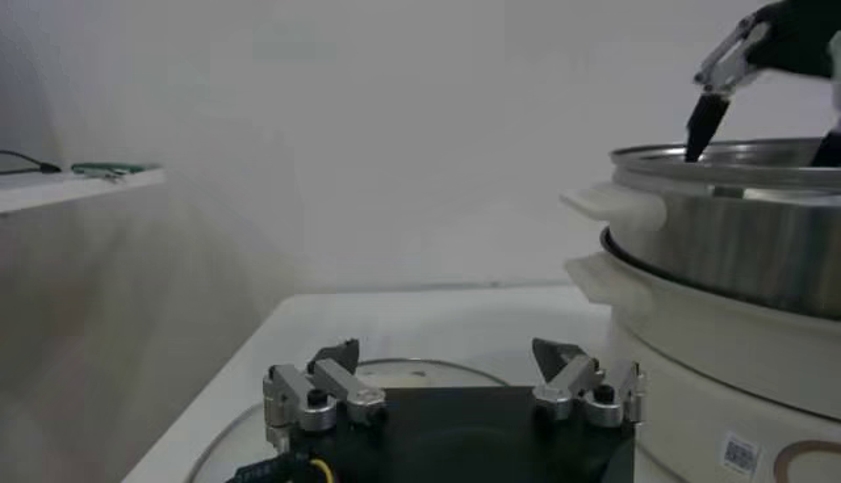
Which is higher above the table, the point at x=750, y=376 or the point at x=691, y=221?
The point at x=691, y=221
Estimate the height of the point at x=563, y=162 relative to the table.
7.3in
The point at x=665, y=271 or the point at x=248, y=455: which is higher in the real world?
The point at x=665, y=271
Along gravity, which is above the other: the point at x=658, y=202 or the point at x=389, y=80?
The point at x=389, y=80
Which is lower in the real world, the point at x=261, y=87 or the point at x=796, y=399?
The point at x=796, y=399
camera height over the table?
10.0in
